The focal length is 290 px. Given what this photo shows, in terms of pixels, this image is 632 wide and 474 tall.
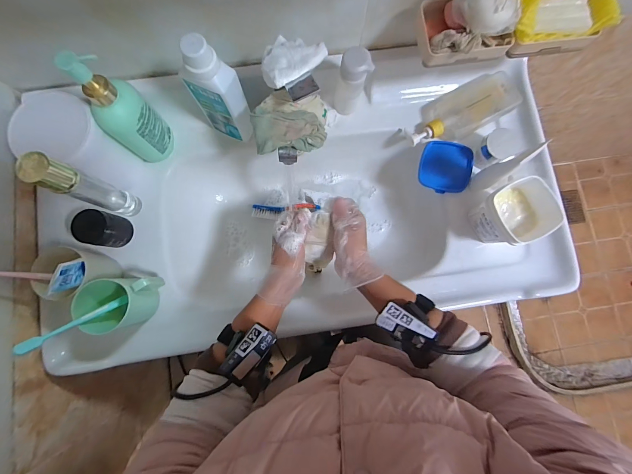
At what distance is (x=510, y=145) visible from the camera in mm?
551

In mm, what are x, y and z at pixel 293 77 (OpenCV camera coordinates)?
(-30, -213, 386)

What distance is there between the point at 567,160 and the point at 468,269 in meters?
1.33

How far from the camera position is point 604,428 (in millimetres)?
1291

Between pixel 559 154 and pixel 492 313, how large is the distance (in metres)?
0.79

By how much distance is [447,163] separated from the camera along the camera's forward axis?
21.75 inches

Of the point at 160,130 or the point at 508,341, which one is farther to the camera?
the point at 508,341

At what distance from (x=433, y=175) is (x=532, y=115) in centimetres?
20.0

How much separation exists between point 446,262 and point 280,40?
45.7 centimetres

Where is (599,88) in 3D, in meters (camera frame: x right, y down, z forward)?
(0.755, -0.394, 0.769)

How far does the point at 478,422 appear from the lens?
0.732ft

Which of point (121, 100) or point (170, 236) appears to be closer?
point (121, 100)

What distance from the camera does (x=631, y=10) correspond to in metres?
0.53

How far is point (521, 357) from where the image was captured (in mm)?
1285

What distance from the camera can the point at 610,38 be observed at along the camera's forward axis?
57.9 centimetres

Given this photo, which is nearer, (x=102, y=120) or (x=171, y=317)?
(x=102, y=120)

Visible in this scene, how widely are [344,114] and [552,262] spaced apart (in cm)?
47.3

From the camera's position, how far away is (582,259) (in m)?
1.43

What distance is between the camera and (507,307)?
4.341ft

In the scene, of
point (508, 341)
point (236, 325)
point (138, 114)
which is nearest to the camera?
point (236, 325)

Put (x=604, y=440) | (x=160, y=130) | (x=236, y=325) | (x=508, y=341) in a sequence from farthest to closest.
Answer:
1. (x=508, y=341)
2. (x=160, y=130)
3. (x=236, y=325)
4. (x=604, y=440)

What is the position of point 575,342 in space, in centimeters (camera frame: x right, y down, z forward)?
(120.6, 48.8, 134.1)

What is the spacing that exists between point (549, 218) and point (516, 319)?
1.12 metres
